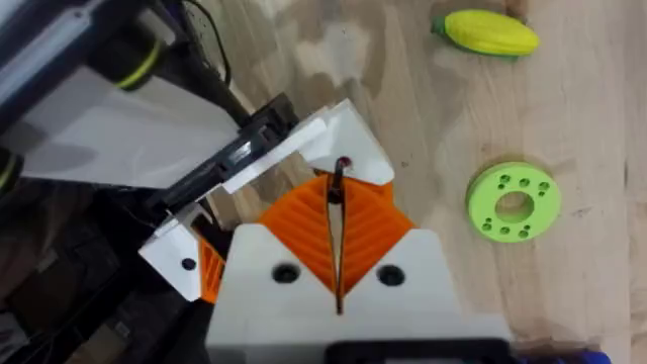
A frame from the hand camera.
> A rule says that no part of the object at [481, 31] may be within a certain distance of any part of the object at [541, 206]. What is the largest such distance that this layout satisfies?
approx. 10.3 cm
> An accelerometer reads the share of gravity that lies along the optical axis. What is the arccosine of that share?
approx. 26 deg
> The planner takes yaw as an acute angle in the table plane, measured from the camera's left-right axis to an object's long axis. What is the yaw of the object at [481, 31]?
approx. 13 deg
